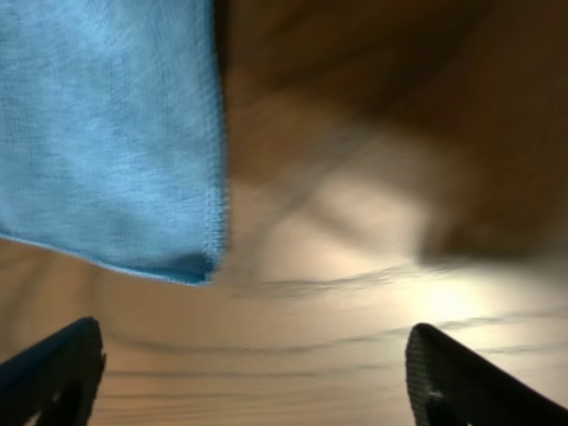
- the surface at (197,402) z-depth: 17.6 centimetres
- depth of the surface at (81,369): 8.0 centimetres
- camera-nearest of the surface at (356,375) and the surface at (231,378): the surface at (356,375)
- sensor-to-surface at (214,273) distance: 14.2 centimetres
